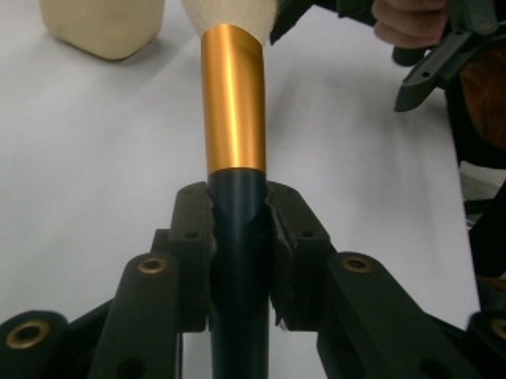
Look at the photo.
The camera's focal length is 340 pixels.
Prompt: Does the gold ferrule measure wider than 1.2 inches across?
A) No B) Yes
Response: A

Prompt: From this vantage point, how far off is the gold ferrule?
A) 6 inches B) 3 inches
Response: B

